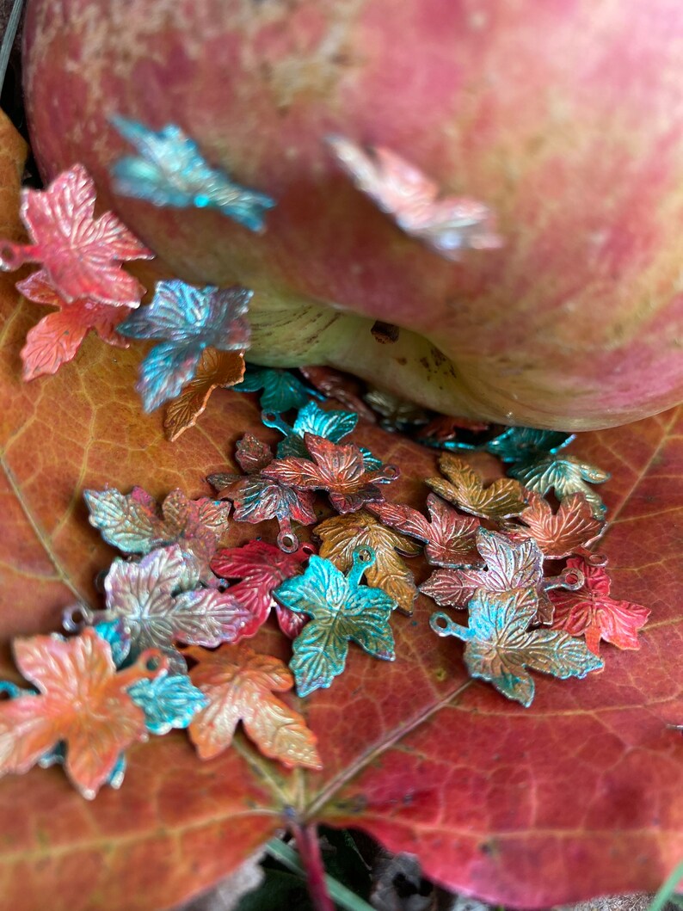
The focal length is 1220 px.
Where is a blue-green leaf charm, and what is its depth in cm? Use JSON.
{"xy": [513, 643], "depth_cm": 11.9}
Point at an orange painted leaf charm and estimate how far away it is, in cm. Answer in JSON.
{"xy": [334, 474], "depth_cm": 13.0}
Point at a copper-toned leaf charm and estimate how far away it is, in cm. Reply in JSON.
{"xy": [417, 200], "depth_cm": 9.6}
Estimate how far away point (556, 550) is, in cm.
13.2
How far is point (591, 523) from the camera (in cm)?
13.5
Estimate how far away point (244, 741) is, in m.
0.107
